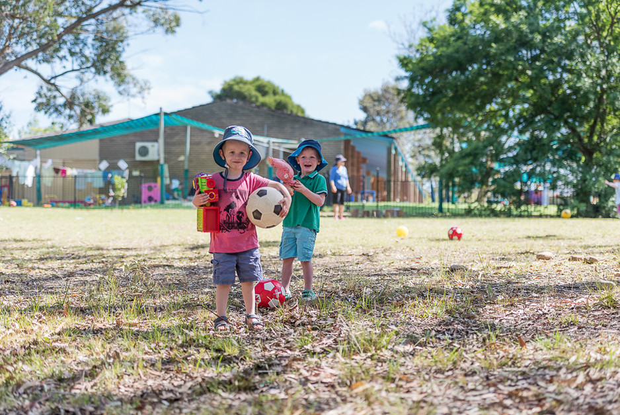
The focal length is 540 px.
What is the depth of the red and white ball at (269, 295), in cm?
408.6
